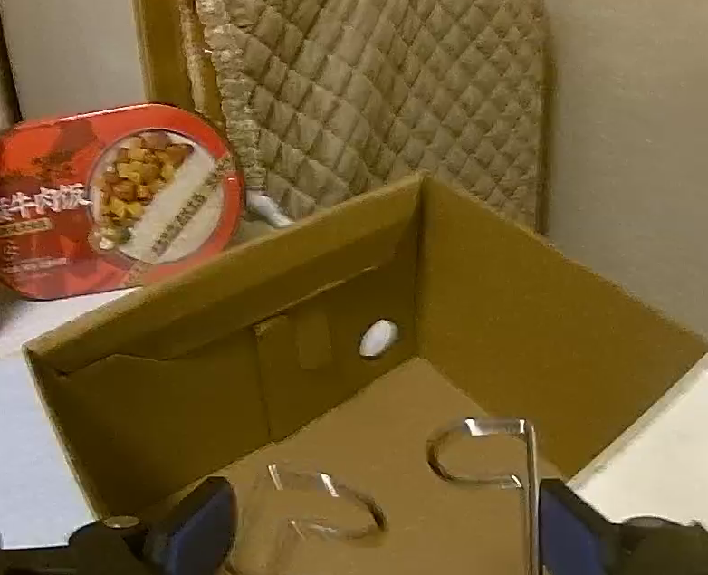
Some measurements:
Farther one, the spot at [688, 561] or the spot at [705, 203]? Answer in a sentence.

Of the spot at [688, 561] and the spot at [705, 203], the one sitting further away is the spot at [705, 203].

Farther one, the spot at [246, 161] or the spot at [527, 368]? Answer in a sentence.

Of the spot at [246, 161] and the spot at [527, 368], the one sitting further away is the spot at [246, 161].

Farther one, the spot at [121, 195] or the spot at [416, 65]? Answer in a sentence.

Of the spot at [121, 195] and the spot at [416, 65], the one sitting further away is the spot at [416, 65].

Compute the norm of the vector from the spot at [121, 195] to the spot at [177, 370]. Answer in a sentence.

The vector from the spot at [121, 195] to the spot at [177, 370] has a length of 8.0 in.

